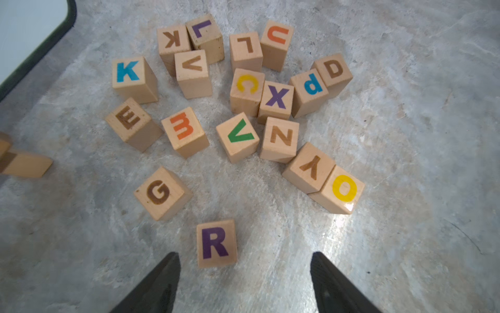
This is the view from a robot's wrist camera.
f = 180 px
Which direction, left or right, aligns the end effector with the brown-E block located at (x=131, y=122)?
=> Easy: left.
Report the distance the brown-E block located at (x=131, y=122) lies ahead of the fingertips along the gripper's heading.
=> Roughly 3.5 inches.
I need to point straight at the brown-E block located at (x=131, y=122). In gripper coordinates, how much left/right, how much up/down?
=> It's 4.0 inches left and 1.8 inches up in the gripper's frame.
